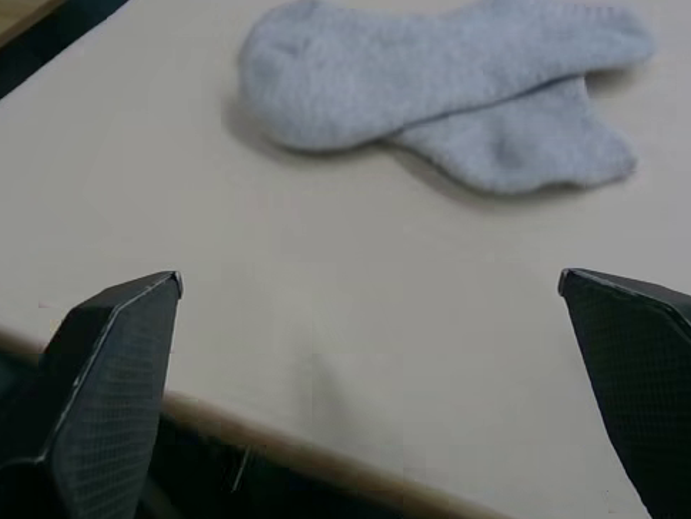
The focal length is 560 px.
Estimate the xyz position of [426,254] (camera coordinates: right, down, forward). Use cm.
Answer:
(2.7, -0.2, 19.7)

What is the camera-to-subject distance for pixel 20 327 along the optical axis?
187mm

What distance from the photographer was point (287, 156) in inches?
9.21

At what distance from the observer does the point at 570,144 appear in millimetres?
211

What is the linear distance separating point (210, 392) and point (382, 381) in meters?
0.052

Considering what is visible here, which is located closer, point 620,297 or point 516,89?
point 620,297

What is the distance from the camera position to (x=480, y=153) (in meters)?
0.216

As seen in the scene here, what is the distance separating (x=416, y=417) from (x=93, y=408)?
0.369 feet

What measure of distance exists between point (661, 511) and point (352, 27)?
0.240m

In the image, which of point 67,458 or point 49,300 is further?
point 49,300

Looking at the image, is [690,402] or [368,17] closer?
[690,402]

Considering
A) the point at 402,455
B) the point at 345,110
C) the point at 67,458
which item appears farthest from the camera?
the point at 345,110

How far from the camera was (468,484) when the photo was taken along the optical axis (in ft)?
0.497

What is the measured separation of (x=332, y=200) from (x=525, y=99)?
0.090m

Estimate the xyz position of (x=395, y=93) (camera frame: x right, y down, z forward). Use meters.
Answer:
(0.020, -0.070, 0.235)

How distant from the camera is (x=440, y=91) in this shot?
233 mm

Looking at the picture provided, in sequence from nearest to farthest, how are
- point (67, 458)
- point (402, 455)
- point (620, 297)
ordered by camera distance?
point (67, 458)
point (620, 297)
point (402, 455)

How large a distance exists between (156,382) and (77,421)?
2.6cm

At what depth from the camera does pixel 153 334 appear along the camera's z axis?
0.283 ft

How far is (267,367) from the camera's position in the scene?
0.173m

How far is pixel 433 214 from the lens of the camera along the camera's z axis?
20.9 cm

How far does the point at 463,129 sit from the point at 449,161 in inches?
0.65

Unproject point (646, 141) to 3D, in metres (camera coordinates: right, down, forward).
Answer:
(0.116, -0.046, 0.222)
